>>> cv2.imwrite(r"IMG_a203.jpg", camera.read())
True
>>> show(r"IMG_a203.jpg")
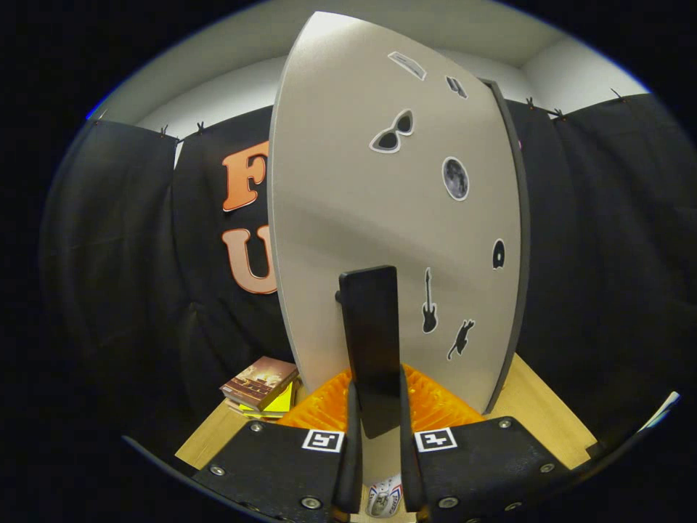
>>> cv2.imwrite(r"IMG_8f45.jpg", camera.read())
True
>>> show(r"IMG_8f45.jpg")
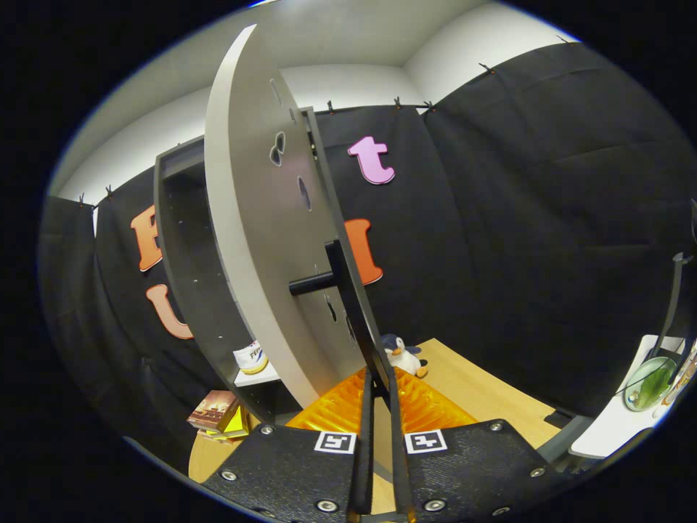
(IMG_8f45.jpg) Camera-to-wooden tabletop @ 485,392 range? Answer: 19.6 inches
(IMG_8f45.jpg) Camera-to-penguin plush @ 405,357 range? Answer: 27.7 inches
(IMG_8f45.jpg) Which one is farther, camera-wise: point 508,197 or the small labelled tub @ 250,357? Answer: point 508,197
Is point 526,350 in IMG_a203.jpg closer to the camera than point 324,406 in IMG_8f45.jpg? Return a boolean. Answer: false
